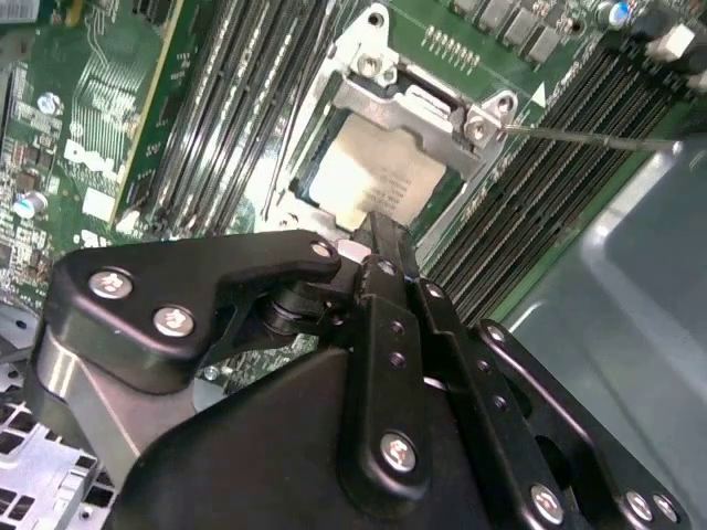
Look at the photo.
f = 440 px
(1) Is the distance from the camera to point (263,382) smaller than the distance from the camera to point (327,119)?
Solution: Yes
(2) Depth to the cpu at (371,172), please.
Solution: The camera sees the cpu at (371,172) at a depth of 6.7 inches.
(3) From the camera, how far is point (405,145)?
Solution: From where the picture was taken, point (405,145) is about 6.5 inches away.
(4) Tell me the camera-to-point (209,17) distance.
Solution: The distance from the camera to point (209,17) is 5.7 inches.
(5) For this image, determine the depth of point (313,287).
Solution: Point (313,287) has a depth from the camera of 4.3 inches.
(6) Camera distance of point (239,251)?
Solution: From where the picture was taken, point (239,251) is about 3.7 inches away.
